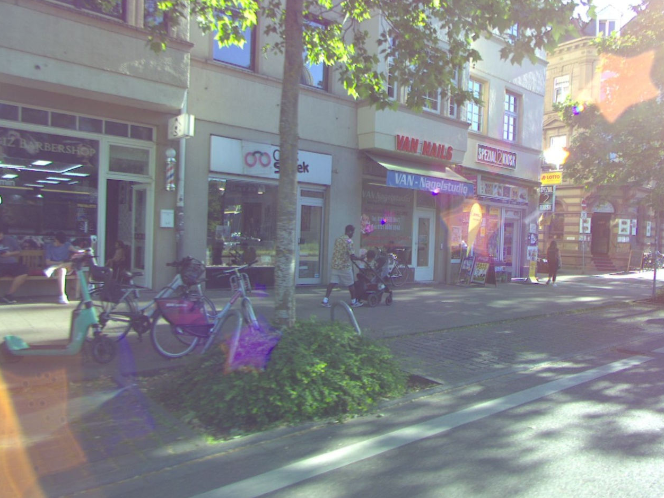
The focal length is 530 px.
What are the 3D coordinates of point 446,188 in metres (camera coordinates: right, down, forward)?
(3.30, -1.69, 15.16)

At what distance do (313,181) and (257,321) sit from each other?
7182 millimetres

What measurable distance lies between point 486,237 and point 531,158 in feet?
12.7

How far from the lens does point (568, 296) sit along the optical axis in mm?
14703

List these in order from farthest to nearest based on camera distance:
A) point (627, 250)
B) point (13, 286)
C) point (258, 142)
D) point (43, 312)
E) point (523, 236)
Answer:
1. point (627, 250)
2. point (523, 236)
3. point (258, 142)
4. point (13, 286)
5. point (43, 312)

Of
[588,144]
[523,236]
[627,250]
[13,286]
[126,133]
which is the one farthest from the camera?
[627,250]

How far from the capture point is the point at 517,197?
19.4 m

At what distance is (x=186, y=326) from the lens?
614 cm

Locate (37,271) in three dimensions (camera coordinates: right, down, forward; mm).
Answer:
(-5161, 374, 9159)

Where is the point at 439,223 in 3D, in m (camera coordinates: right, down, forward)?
(3.46, -0.80, 16.92)

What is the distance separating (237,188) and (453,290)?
8907 millimetres

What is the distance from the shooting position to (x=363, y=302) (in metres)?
11.1

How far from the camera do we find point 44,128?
9.57 meters

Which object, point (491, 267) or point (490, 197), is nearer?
point (491, 267)

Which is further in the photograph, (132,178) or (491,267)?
(491,267)

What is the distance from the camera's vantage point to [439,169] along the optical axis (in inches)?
614

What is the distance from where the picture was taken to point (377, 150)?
48.9 feet

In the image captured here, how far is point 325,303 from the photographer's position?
10.7 metres

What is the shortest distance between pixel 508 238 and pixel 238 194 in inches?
434

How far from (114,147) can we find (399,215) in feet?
36.5

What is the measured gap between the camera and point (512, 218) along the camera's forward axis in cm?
2066

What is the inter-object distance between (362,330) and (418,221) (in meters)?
10.9

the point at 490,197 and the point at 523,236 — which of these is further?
the point at 523,236
